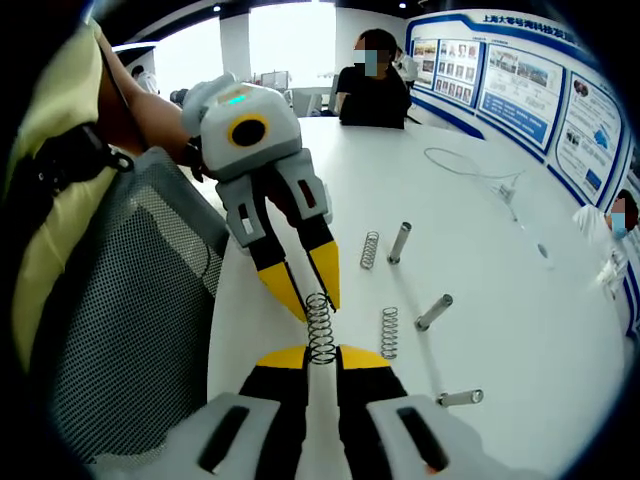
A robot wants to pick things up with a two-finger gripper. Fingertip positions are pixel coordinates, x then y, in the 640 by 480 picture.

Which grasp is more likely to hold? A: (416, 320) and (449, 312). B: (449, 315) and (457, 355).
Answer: A

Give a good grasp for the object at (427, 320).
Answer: [[409, 299], [454, 329]]

